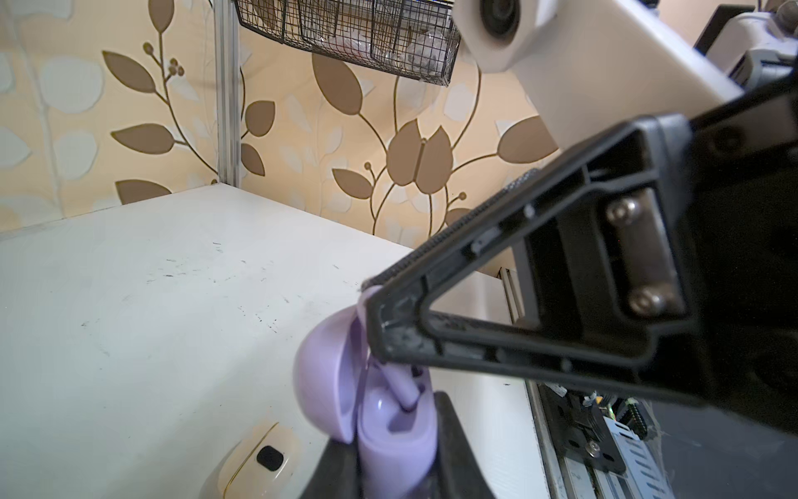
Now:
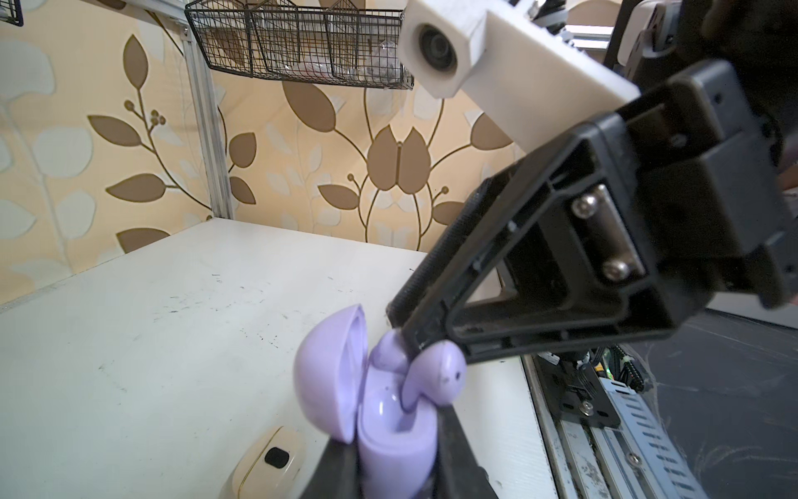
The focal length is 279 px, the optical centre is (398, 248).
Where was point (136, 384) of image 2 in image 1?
[121, 349]
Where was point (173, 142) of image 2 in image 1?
[189, 96]
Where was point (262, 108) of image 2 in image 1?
[287, 78]
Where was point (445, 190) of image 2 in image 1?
[463, 196]
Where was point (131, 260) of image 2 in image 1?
[129, 212]
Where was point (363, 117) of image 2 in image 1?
[391, 106]
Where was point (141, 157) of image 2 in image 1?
[153, 106]
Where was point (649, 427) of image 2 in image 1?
[653, 478]
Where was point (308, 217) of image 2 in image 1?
[317, 199]
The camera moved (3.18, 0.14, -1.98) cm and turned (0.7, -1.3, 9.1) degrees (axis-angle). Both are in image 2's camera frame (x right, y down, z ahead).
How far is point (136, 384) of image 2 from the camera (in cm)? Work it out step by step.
Match in image 1: (121, 349)
Lens distortion: small, but non-square pixels can throw off triangulation
Depth by eye ≈ 28.8 cm
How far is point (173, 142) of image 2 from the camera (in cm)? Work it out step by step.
Match in image 1: (189, 96)
Lens distortion: small, but non-square pixels can throw off triangulation
Depth by eye ≈ 60.5 cm
